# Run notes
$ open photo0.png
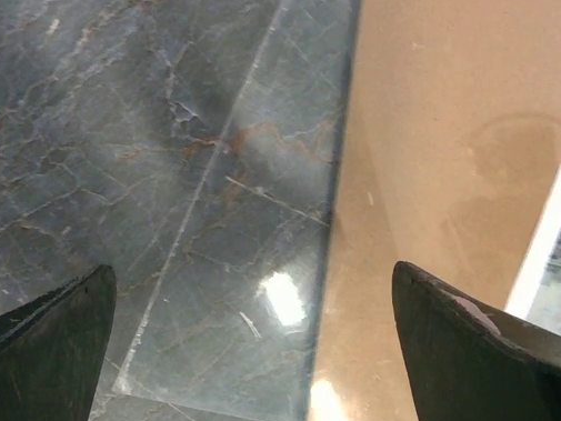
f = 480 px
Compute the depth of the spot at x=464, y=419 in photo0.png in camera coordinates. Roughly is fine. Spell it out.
ten centimetres
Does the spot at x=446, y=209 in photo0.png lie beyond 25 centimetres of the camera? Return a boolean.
false
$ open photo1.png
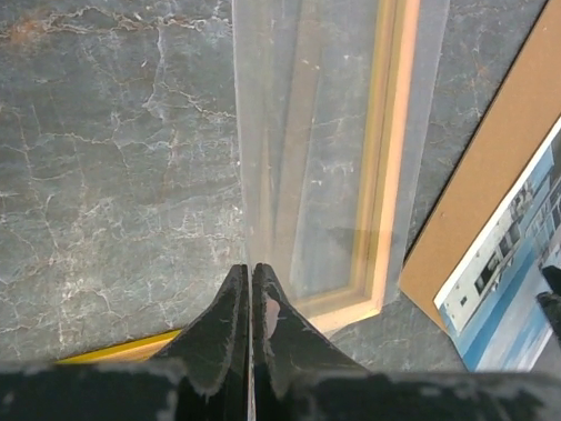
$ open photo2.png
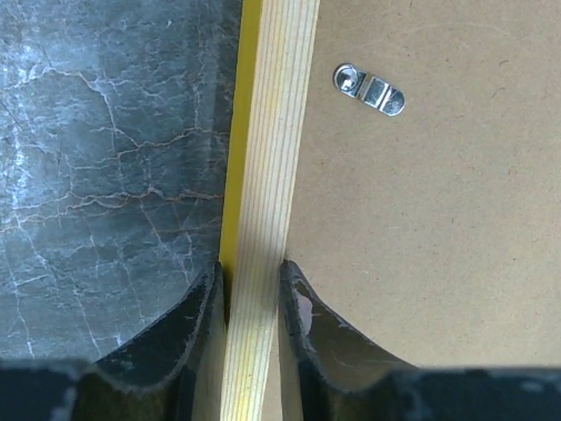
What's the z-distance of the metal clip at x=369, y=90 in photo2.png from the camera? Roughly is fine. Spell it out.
fourteen centimetres
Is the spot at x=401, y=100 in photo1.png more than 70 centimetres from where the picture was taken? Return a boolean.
false
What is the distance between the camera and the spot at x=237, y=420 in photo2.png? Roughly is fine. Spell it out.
fifteen centimetres
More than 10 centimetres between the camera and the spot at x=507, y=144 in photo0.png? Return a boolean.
true
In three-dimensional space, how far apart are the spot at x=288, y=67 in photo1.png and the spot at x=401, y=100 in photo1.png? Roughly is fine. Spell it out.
nine centimetres
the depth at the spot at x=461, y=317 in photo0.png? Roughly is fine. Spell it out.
ten centimetres
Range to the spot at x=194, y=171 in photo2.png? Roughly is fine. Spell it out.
fourteen centimetres
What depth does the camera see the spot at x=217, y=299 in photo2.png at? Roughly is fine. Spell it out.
eleven centimetres
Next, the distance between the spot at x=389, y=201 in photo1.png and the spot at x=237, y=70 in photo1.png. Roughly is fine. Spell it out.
fifteen centimetres
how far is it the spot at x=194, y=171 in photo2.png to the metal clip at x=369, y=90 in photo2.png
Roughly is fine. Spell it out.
six centimetres
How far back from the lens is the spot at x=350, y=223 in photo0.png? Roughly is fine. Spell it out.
seventeen centimetres
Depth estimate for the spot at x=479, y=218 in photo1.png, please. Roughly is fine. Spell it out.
forty-seven centimetres
